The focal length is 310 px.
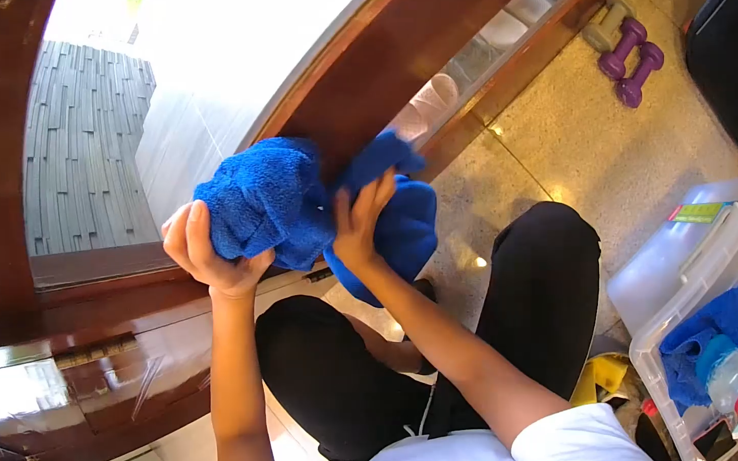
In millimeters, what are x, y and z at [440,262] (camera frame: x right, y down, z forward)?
(161, 74, 697)

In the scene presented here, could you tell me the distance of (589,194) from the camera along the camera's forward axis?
0.527m

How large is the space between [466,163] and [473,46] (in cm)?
30.8

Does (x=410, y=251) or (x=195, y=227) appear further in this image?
(x=410, y=251)

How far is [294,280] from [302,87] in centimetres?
38.1

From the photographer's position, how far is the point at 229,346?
29.1cm

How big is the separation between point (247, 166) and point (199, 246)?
2.53 inches

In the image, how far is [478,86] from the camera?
441mm

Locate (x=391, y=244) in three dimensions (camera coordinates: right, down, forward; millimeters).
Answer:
(32, 21, 456)

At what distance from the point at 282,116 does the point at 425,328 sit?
0.924ft

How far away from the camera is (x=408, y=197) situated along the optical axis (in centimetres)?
47.2

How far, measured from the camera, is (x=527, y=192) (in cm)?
59.2

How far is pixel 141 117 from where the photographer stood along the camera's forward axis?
185.4 centimetres

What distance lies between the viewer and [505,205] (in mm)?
617

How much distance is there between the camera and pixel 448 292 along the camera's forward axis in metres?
0.693

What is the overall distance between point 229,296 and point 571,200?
2.062ft

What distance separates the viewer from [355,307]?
33.22 inches

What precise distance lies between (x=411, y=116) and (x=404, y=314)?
53.1cm

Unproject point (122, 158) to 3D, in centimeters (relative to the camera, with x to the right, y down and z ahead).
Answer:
(-162.3, -42.7, 153.4)
